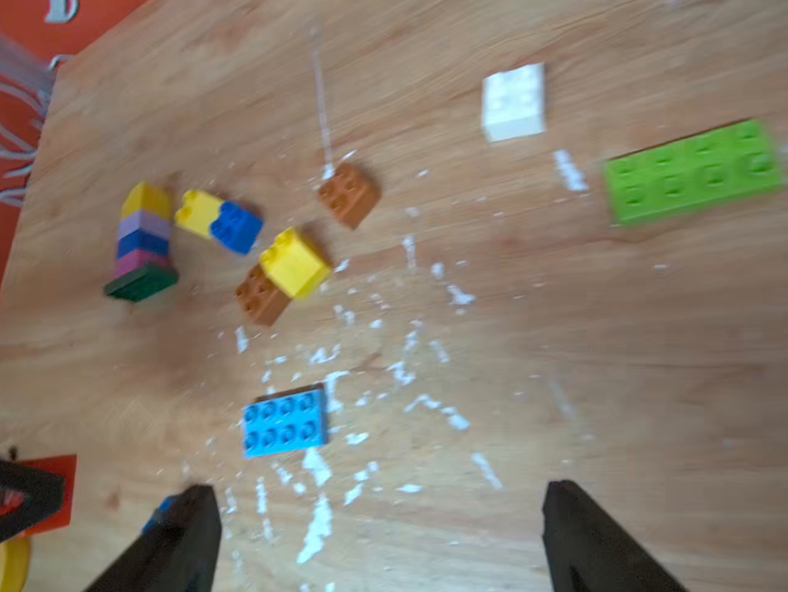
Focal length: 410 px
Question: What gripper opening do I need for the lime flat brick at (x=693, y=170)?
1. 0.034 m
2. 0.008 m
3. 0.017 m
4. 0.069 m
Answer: 1

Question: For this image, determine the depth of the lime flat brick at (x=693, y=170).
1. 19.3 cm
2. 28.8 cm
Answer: 1

